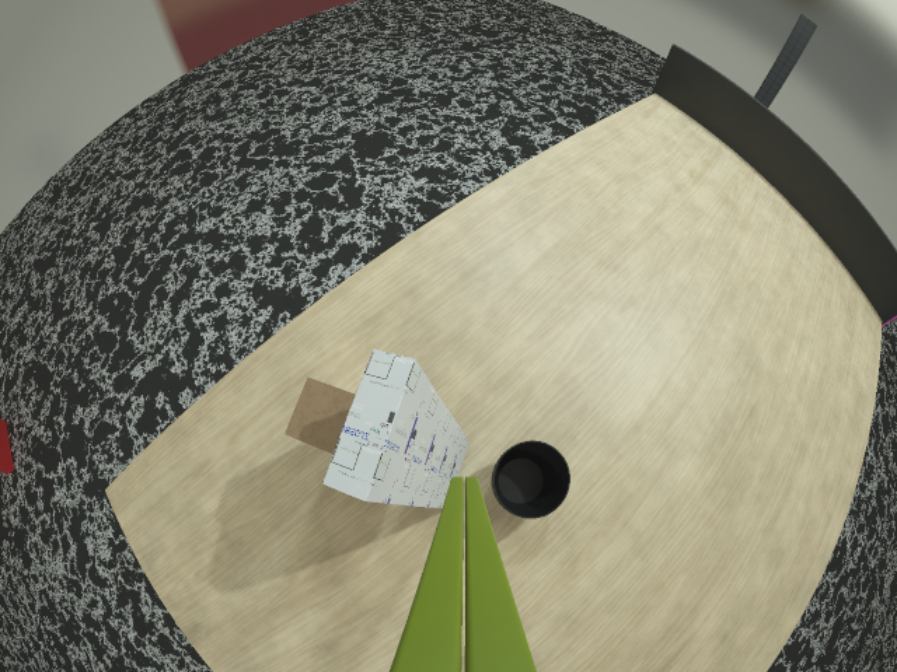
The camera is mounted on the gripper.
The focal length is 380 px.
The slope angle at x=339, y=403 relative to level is 0°.
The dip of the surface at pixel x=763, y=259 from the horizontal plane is 0°.
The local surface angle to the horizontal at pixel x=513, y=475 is 0°.
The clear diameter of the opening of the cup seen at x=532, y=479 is 8.0 cm.
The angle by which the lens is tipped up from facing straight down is 23°.
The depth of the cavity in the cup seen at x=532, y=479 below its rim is 5.5 cm.
